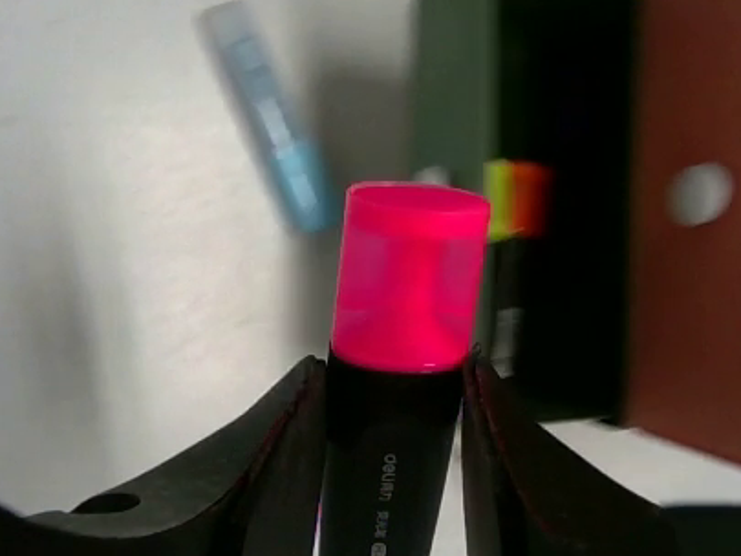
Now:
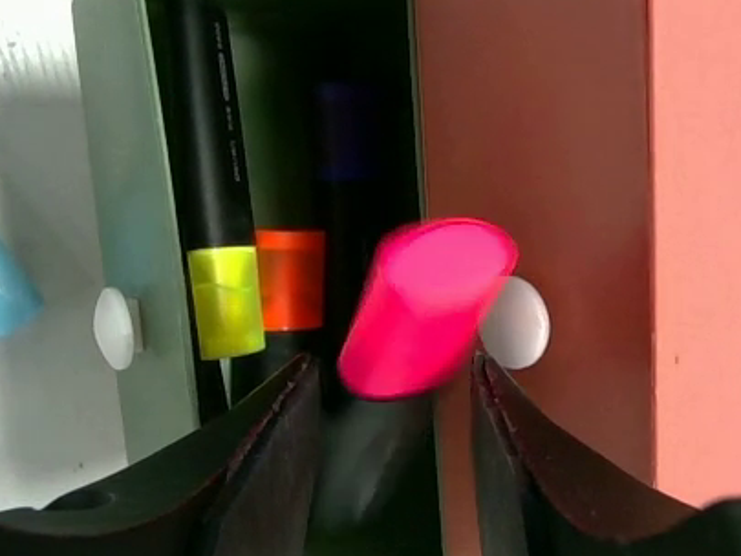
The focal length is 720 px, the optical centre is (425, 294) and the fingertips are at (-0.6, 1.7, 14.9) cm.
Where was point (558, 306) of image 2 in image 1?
[739, 175]
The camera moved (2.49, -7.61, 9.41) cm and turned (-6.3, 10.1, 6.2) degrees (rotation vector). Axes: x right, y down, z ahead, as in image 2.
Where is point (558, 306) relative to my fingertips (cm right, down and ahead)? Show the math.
Match in image 1: (739, 175)
Lens distortion: small
With the camera's turn undone = (739, 175) rotated by (6.3, -10.1, -6.2) degrees = (585, 75)
Disparity in y = 75 − 306 = -231 px
Pixels from centre = 75 − 294 = -219 px
Depth = (focal length × move down − pixels from centre × move ahead) / disparity = (720 × (-7.61) − (-219) × 9.41) / (-231) = (-5479.2 − (-2060.79)) / (-231) = -3418.41 / (-231) = 14.8 cm
Right of the camera = (x − centre x) × depth / focal length = (558 − 425) × 14.8 / 720 = 2.7 cm
Down from the camera = (y − centre y) × depth / focal length = (306 − 294) × 14.8 / 720 = 0.2 cm
From the fingertips = (right, down, depth) − fingertips = (2.7, 0.2, 14.8) − (-0.6, 1.7, 14.9) = (3.3, -1.5, -0.1) cm
Would closing now pinch that exact spot? maybe
